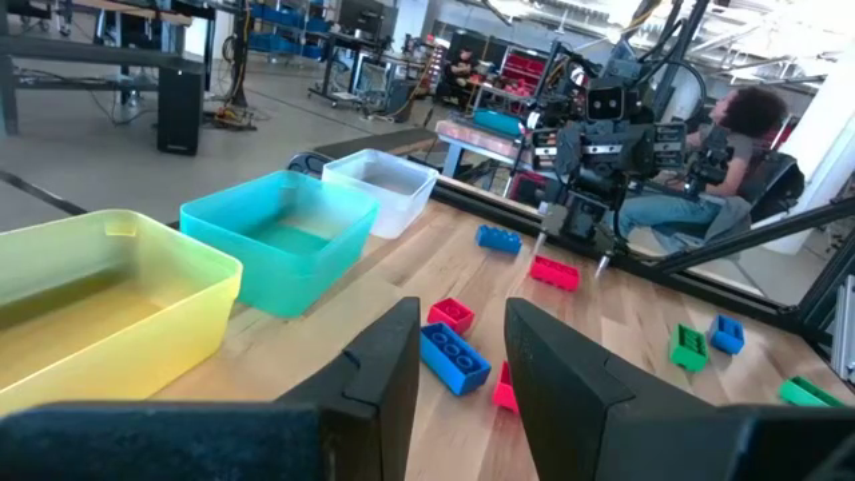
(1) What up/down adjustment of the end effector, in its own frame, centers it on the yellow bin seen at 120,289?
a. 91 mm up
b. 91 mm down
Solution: b
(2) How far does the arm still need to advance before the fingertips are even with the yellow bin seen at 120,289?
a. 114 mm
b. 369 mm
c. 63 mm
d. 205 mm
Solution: d
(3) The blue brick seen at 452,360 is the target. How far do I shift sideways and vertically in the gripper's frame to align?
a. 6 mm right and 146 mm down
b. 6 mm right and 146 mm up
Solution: a
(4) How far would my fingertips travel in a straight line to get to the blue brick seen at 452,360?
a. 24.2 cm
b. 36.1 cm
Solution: a
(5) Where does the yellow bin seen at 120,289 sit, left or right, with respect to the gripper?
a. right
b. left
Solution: b
